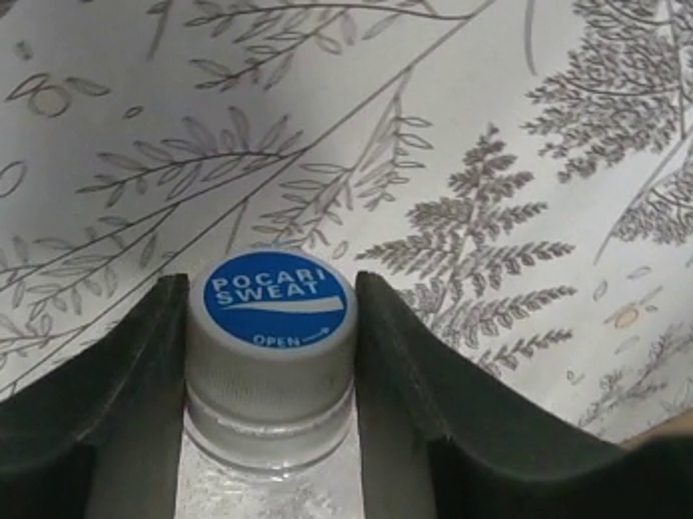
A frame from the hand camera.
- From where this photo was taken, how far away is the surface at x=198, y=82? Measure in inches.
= 5.1
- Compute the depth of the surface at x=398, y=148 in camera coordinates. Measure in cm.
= 15.8
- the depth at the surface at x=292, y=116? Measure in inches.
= 5.6
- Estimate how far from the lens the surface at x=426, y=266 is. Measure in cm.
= 18.7
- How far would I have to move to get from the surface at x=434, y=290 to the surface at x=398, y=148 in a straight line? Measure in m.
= 0.048
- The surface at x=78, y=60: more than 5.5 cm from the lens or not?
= yes
